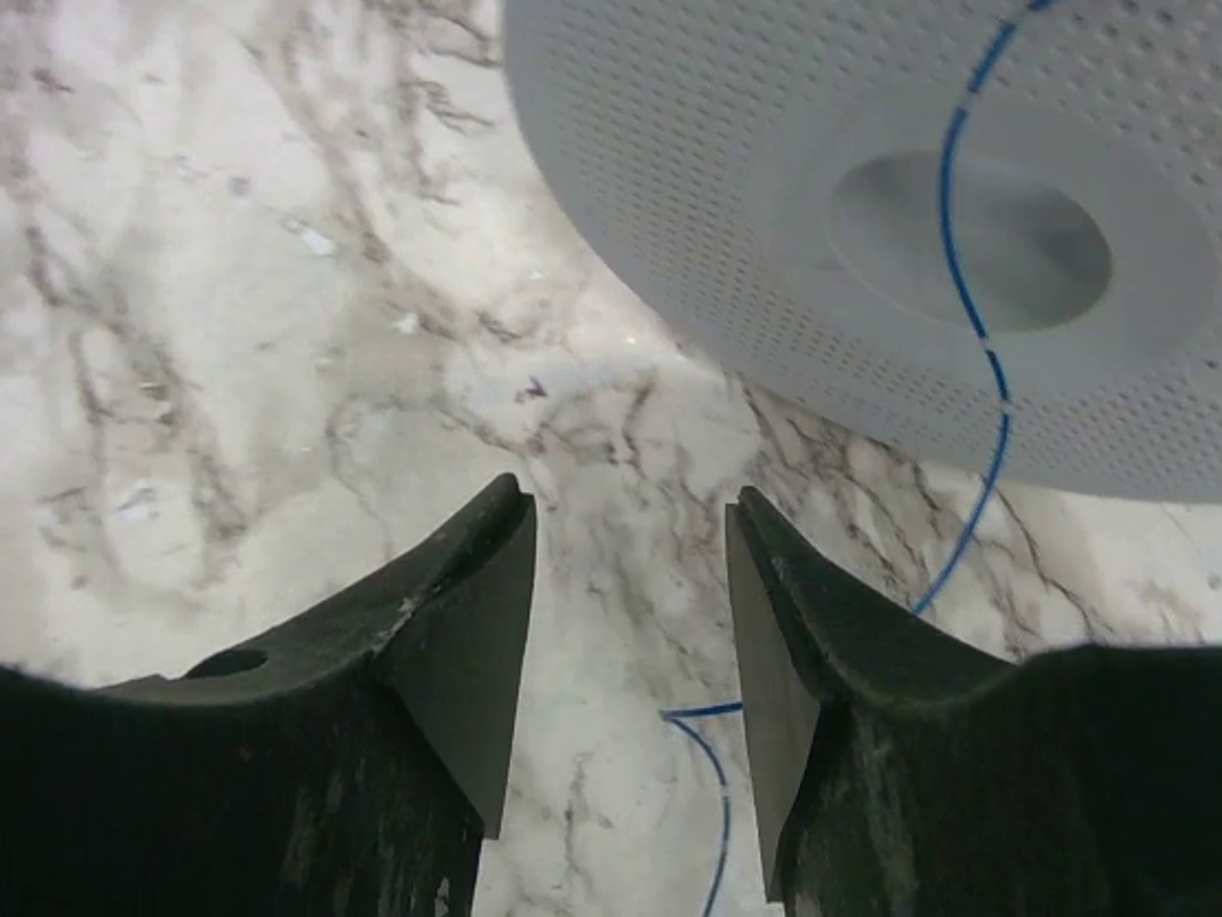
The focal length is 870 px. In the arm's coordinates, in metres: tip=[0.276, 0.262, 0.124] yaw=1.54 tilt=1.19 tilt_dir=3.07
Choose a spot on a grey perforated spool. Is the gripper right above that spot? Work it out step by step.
Grey perforated spool: pixel (743, 42)
Going straight down, the gripper lands at: (607, 579)
Offset right in the image: about 0.019 m
Offset up in the image: about 0.073 m
Image right, in the arm's axes = (cos(yaw), sin(yaw)) = (cos(1.54), sin(1.54)) = (0.031, 1.000)
Image up, in the arm's axes = (-sin(yaw), cos(yaw)) = (-1.000, 0.031)
Move = offset right * image right + offset up * image up = 0.019 * (0.031, 1.000) + 0.073 * (-1.000, 0.031) = (-0.072, 0.021) m
New position = tip + move = (0.276, 0.262) + (-0.072, 0.021) = (0.204, 0.283) m
Length of the move = sqrt((-0.072)^2 + 0.021^2) = 0.075 m
Lined up (within 0.02 m)? 0.075 >= 0.02, so no
